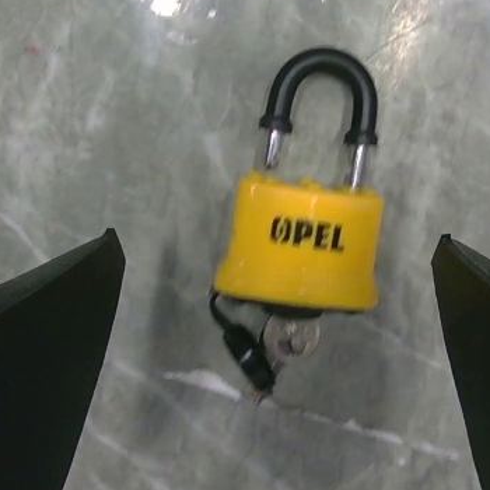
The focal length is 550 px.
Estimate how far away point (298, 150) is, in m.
0.182
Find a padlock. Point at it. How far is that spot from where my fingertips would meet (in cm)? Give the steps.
Where the fingertips would meet: pixel (274, 254), depth: about 14.9 cm
Padlock: pixel (301, 258), depth: about 15.9 cm
Ahead = object depth - fingertip depth = 15.9 - 14.9 = 1.0 cm
Right of the fingertips: about 0.7 cm
Down from the fingertips: about 0.2 cm
Straight-line distance = sqrt(ahead^2 + right^2 + down^2) = sqrt(1.0^2 + 0.7^2 + 0.2^2) = 1.2 cm
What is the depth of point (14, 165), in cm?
18.3
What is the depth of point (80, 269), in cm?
12.3
